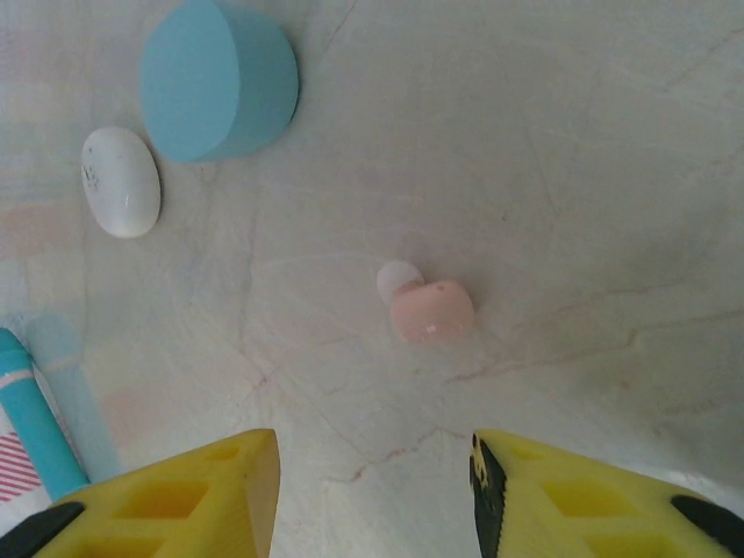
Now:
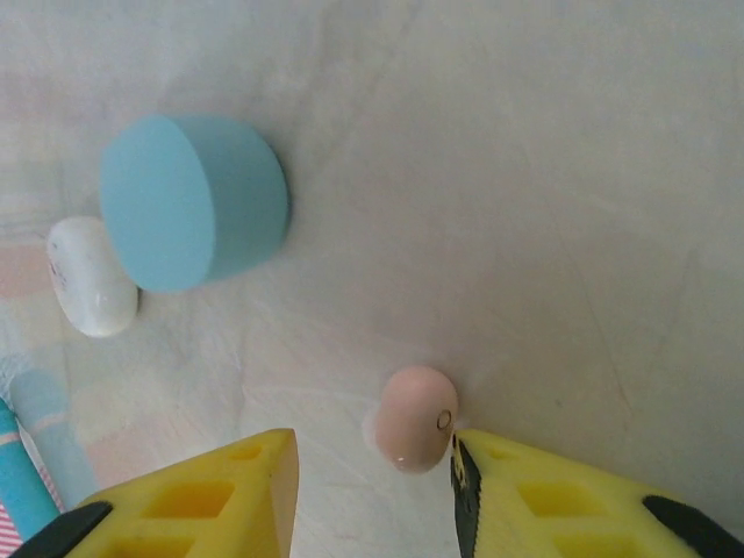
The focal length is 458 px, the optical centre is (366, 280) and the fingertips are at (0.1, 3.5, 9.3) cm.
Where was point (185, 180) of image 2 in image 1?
[217, 49]
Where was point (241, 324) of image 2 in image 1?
[252, 208]
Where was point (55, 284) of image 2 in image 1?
[87, 188]
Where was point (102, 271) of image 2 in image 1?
[132, 170]
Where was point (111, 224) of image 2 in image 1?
[147, 108]
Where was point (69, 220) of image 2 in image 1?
[103, 129]
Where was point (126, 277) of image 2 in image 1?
[152, 172]
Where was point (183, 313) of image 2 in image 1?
[200, 209]
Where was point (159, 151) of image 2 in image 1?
[197, 28]
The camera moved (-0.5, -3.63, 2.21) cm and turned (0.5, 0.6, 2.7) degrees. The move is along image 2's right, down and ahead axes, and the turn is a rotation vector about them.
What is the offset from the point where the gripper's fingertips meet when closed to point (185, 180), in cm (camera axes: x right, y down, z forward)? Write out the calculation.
Same point in image 1: (217, 49)
Lens distortion: small
With the camera's turn undone = (217, 49) rotated by (-0.5, -0.6, -2.7) degrees = (202, 61)
Shift in y = 61 - 180 = -119 px
Pixels from centre = 61 - 280 = -219 px
Depth = (focal length * move down - pixels from centre * move ahead) / shift = (458 * (-3.63) - (-219) * 2.21) / (-119) = (-1662.54 - (-483.99)) / (-119) = -1178.55 / (-119) = 9.9 cm
Right of the camera = (x - centre x) * depth / focal length = (185 - 366) * 9.9 / 458 = -3.9 cm
Down from the camera = (y - centre y) * depth / focal length = (180 - 280) * 9.9 / 458 = -2.2 cm
From the fingertips = (right, down, depth) - fingertips = (-3.9, -2.2, 9.9) - (0.1, 3.5, 9.3) = (-4.0, -5.7, 0.6) cm
Would the fingertips close on that exact spot? no
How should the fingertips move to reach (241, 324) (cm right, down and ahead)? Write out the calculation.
Same point in image 1: (252, 208)
Lens distortion: small
With the camera's turn undone = (252, 208) rotated by (-0.5, -0.6, -2.7) degrees = (244, 217)
Shift in y = 217 - 324 = -107 px
Pixels from centre = 217 - 280 = -63 px
Depth = (focal length * move down - pixels from centre * move ahead) / shift = (458 * (-3.63) - (-63) * 2.21) / (-107) = (-1662.54 - (-139.23)) / (-107) = -1523.31 / (-107) = 14.2 cm
Right of the camera = (x - centre x) * depth / focal length = (241 - 366) * 14.2 / 458 = -3.9 cm
Down from the camera = (y - centre y) * depth / focal length = (324 - 280) * 14.2 / 458 = 1.4 cm
From the fingertips = (right, down, depth) - fingertips = (-3.9, 1.4, 14.2) - (0.1, 3.5, 9.3) = (-4.0, -2.1, 4.9) cm
Would the fingertips close on that exact spot? no
